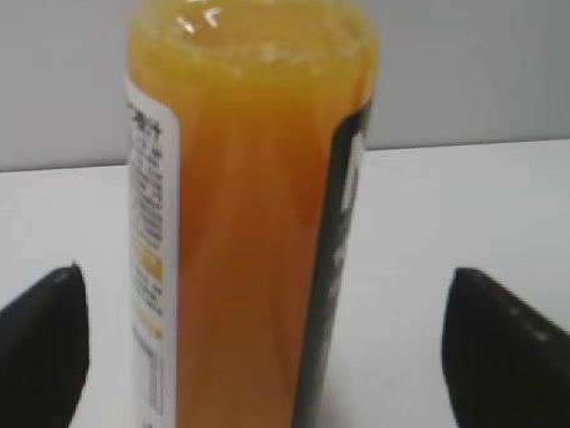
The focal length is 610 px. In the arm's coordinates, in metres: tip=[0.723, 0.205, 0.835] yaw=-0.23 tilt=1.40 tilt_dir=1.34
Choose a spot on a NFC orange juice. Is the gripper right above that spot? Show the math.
NFC orange juice: at (248, 243)
Going straight down, the gripper lands at: (257, 414)
Gap right in the image ≈ -0.003 m
Gap up in the image ≈ 0.007 m
Image right, in the arm's axes = (cos(yaw), sin(yaw)) = (cos(-0.23), sin(-0.23)) = (0.974, -0.228)
Image up, in the arm's axes = (-sin(yaw), cos(yaw)) = (0.228, 0.974)
Move = gap right * image right + gap up * image up = -0.003 * (0.974, -0.228) + 0.007 * (0.228, 0.974) = (-0.001, 0.008) m
Target = tip + move = (0.723, 0.205) + (-0.001, 0.008) = (0.722, 0.213) m
Length of the move = sqrt((-0.001)^2 + 0.008^2) = 0.008 m
Lined up (within 0.02 m)? 0.008 < 0.02, so yes
